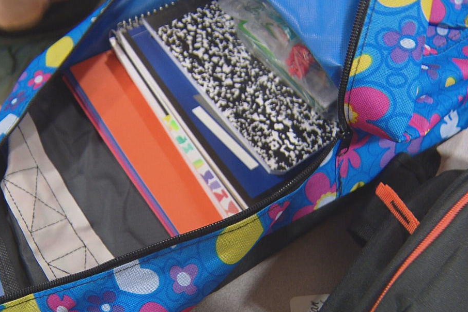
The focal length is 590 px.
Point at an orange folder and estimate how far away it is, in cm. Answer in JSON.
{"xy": [143, 143], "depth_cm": 77.4}
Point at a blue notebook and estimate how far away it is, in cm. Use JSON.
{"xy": [201, 120], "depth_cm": 74.9}
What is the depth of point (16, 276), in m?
0.688
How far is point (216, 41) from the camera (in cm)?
79.2
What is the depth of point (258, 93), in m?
0.754
